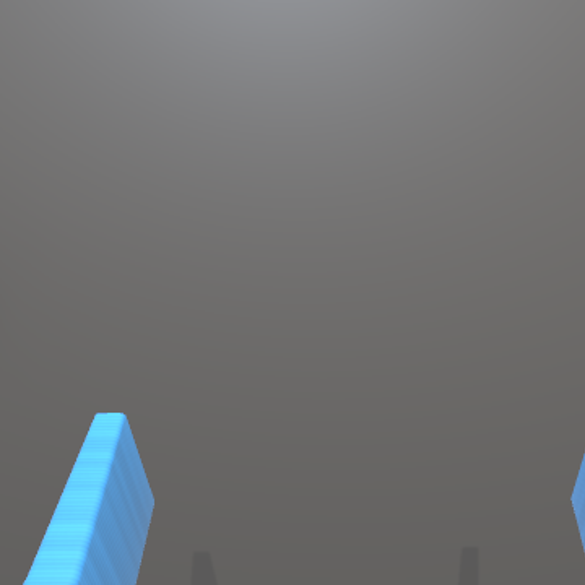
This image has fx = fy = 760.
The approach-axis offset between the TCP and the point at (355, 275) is 8.3 cm.
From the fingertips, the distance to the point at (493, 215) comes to 9.2 cm.
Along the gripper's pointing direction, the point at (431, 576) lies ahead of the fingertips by 6.0 cm.
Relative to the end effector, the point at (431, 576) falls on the right.
